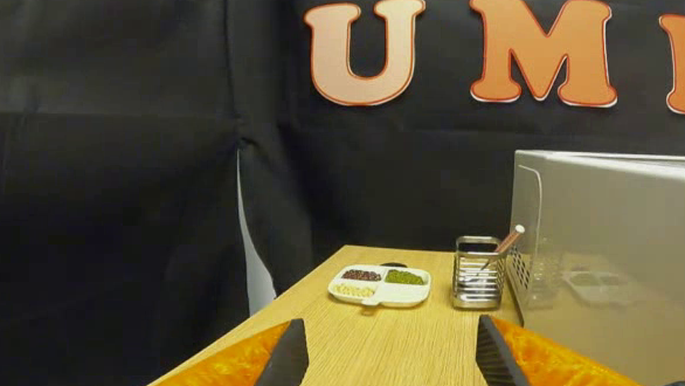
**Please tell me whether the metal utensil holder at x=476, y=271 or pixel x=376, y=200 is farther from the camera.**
pixel x=376, y=200

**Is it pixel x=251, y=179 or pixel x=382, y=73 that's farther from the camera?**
pixel x=251, y=179

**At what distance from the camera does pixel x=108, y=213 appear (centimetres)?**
61.8

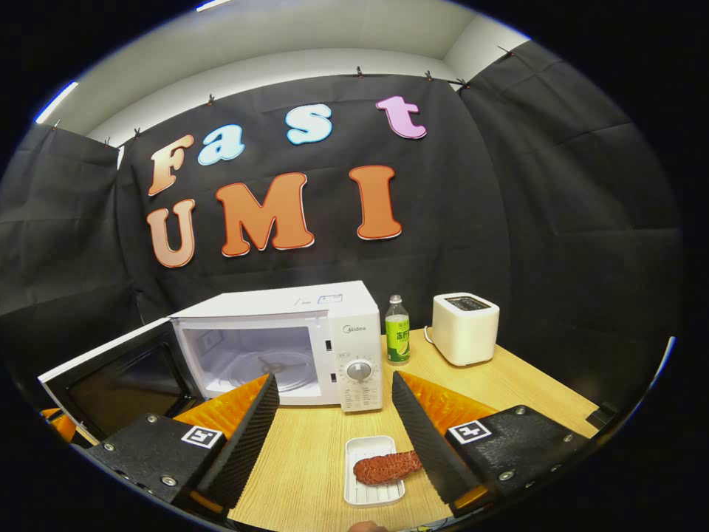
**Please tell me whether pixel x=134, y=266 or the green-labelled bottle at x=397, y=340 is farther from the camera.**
pixel x=134, y=266

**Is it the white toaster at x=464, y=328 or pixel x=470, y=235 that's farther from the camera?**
pixel x=470, y=235

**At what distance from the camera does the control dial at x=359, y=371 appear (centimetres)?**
34.4

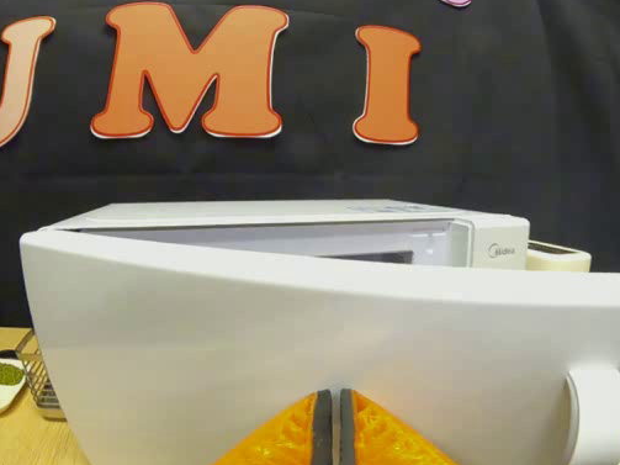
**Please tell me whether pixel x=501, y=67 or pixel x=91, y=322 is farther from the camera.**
pixel x=501, y=67

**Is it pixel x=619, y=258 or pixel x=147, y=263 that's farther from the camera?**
pixel x=619, y=258

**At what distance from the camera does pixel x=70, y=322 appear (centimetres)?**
19.6

